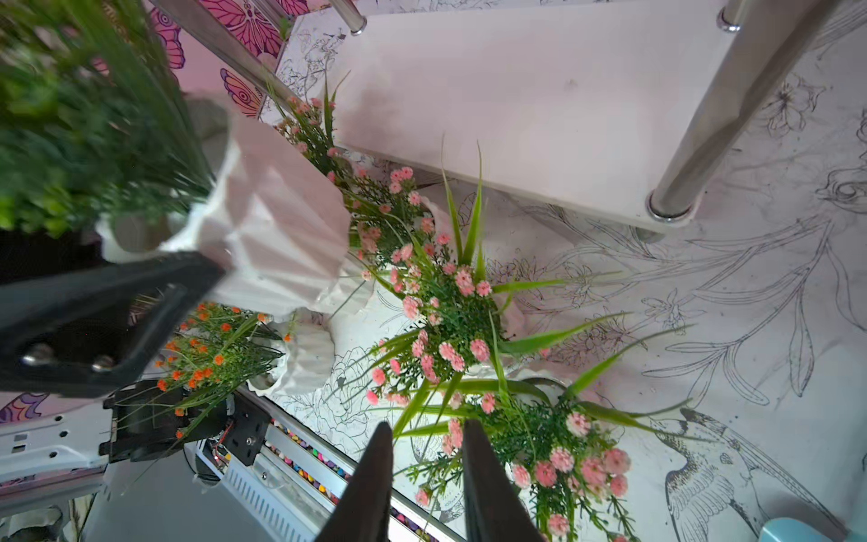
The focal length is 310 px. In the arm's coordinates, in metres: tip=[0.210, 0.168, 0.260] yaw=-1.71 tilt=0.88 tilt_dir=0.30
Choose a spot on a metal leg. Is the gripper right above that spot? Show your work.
Metal leg: at (781, 25)
Going straight down, the gripper lands at: (501, 408)
Error right in the image: about 0.125 m
Error up in the image: about 0.133 m
Image right, in the arm's axes = (cos(yaw), sin(yaw)) = (cos(-1.71), sin(-1.71)) = (-0.139, -0.990)
Image up, in the arm's axes = (-sin(yaw), cos(yaw)) = (0.990, -0.139)
Move = error right * image right + error up * image up = 0.125 * (-0.139, -0.990) + 0.133 * (0.990, -0.139) = (0.114, -0.142) m
Goal = tip + move = (0.210, 0.168) + (0.114, -0.142) = (0.324, 0.026) m
Distance to move = sqrt(0.114^2 + (-0.142)^2) = 0.182 m
Lined up (within 0.02 m)? 0.182 >= 0.02, so no
